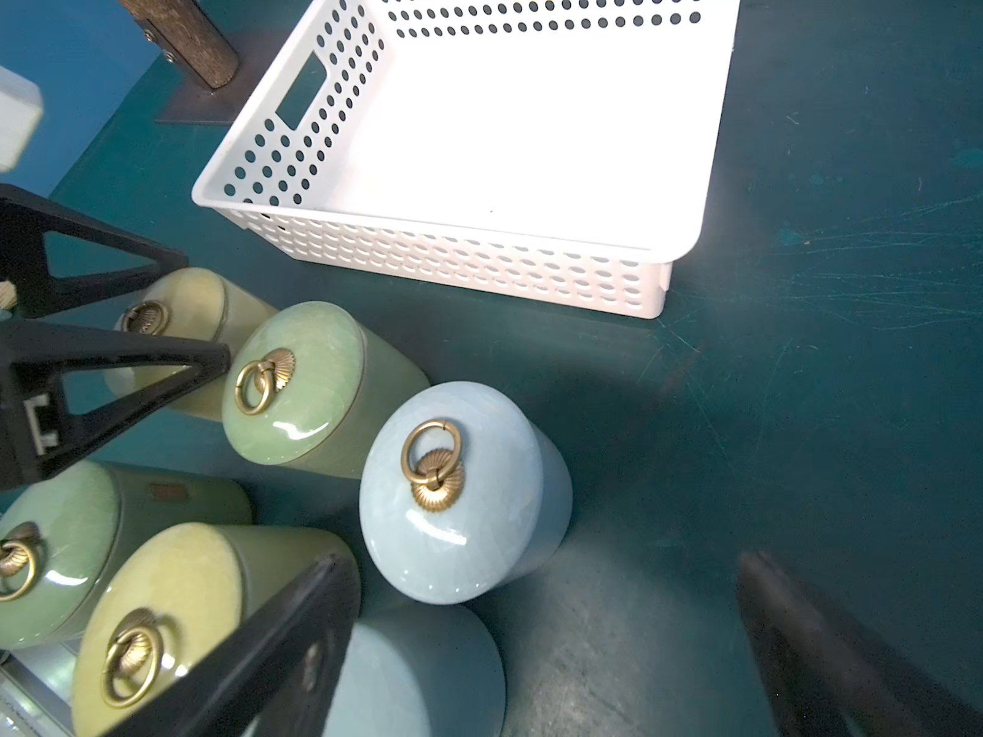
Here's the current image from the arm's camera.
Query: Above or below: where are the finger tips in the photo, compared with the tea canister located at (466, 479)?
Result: Below.
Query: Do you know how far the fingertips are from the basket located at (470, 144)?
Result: 349 millimetres.
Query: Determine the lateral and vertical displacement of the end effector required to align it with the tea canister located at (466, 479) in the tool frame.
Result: Left 29 millimetres, down 27 millimetres.
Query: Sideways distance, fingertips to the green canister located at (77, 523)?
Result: Left 225 millimetres.
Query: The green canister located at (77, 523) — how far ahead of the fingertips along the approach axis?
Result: 80 millimetres.
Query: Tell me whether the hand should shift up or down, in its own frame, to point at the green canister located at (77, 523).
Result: Down.
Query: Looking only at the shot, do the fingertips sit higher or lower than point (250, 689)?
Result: Higher.
